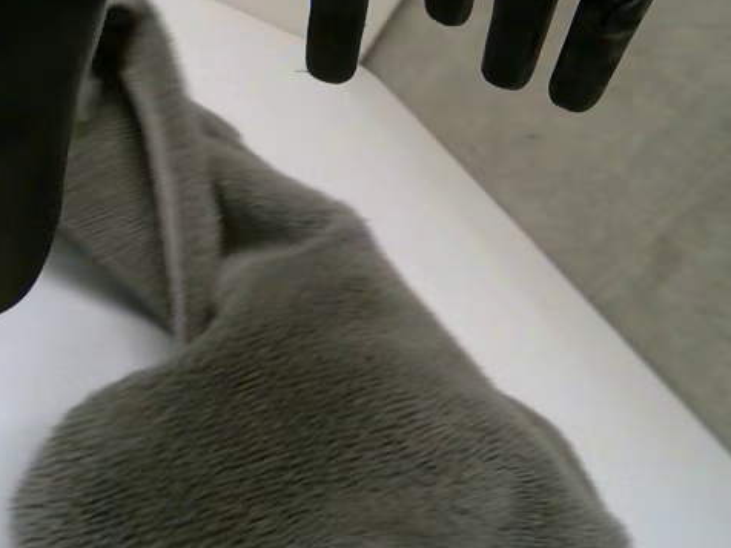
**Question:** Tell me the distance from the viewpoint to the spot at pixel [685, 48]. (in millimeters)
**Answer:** I'd say 713 millimeters.

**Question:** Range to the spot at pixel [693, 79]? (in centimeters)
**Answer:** The spot at pixel [693, 79] sits about 70.7 centimeters away.

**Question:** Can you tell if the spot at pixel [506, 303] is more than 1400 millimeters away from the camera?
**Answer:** no

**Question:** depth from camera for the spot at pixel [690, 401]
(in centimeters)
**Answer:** About 69.4 centimeters.

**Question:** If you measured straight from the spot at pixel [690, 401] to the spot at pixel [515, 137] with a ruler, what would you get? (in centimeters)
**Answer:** I'd say 40.0 centimeters.

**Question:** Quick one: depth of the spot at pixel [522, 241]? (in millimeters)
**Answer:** Maybe 805 millimeters.

